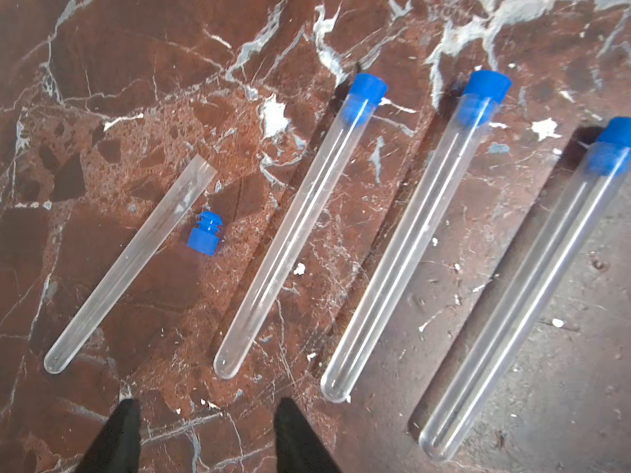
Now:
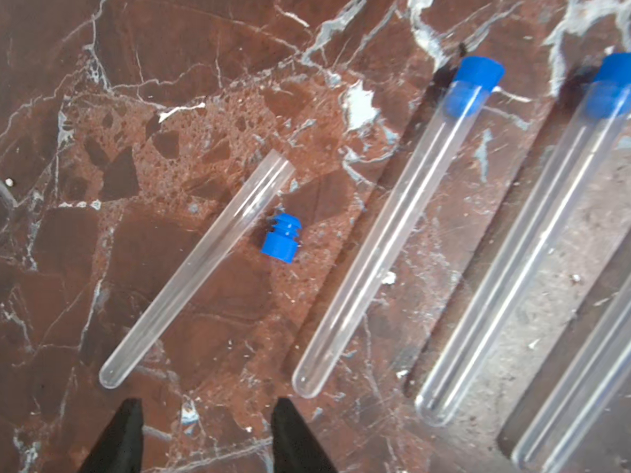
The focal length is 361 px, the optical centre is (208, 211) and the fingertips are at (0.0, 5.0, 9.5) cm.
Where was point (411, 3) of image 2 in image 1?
[316, 28]
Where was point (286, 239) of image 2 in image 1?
[208, 234]
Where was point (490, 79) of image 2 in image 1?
[375, 93]
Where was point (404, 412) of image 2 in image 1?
[313, 392]
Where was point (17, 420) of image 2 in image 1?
out of view
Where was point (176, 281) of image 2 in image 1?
[113, 274]
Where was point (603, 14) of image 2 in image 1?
[472, 38]
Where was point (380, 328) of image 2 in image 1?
[292, 315]
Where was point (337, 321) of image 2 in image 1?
[253, 309]
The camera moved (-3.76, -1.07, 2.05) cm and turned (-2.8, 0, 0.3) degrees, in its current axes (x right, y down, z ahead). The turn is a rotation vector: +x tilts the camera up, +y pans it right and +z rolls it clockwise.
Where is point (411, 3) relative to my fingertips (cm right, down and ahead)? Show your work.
Same point in image 1: (316, 28)
Lens distortion: small
Corrected for the turn = (316, 28) rotated by (2.8, 0, -0.3) degrees = (318, 5)
Parallax in x = 318 − 411 = -93 px
Pixels from centre = 318 − 208 = 110 px
Depth = (focal length × move right − pixels from centre × move ahead) / parallax = (361 × (-3.76) − 110 × 2.05) / (-93) = (-1357.36 − 225.5) / (-93) = -1582.86 / (-93) = 17.0 cm
Right of the camera ≈ 9.6 cm
Down from the camera ≈ -9.2 cm
From the fingertips = (right, down, depth) − fingertips = (9.6, -9.2, 17.0) − (0.0, 5.0, 9.5) = (9.6, -14.2, 7.5) cm
If I closed now, would that point be between the fingertips? no
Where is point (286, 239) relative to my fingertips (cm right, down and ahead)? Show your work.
Same point in image 1: (208, 234)
Lens distortion: small
Corrected for the turn = (208, 234) rotated by (2.8, 0, -0.3) degrees = (208, 216)
Parallax in x = 208 − 286 = -78 px
Pixels from centre = 208 − 208 = 0 px
Depth = (focal length × move right − pixels from centre × move ahead) / parallax = (361 × (-3.76) − 0 × 2.05) / (-78) = (-1357.36 − 0) / (-78) = -1357.36 / (-78) = 17.4 cm
Right of the camera = (x − centre x) × depth / focal length = (286 − 208) × 17.4 / 361 = 3.8 cm
Down from the camera = (y − centre y) × depth / focal length = (239 − 211) × 17.4 / 361 = 1.3 cm
From the fingertips = (right, down, depth) − fingertips = (3.8, 1.3, 17.4) − (0.0, 5.0, 9.5) = (3.8, -3.7, 7.9) cm
If I closed now, would that point be between the fingertips? no
